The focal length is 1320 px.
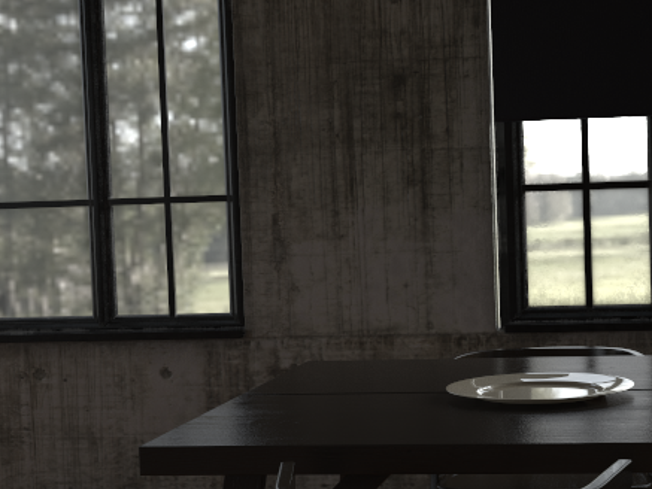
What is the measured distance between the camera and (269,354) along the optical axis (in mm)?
6005

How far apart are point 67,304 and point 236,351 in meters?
0.87

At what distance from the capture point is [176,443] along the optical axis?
10.4 ft

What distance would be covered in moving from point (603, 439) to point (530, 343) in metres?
2.81

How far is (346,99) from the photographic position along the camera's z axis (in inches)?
231

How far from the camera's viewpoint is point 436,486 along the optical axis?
14.4 feet

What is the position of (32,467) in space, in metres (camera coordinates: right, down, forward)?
(-1.35, 1.04, 6.29)

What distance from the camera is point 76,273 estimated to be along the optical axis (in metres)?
6.31

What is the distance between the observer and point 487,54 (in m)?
5.73

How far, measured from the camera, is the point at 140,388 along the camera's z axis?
20.2 ft

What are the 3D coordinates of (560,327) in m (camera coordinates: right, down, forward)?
(1.01, 0.36, 5.65)

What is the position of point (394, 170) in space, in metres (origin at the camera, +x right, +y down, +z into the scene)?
(0.30, -0.33, 5.84)

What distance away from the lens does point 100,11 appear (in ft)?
20.4

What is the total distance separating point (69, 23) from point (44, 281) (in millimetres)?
1204

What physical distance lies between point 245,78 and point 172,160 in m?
0.53

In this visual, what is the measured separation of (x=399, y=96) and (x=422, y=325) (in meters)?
1.02

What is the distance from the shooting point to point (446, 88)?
5.78 metres

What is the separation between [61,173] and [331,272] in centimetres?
138
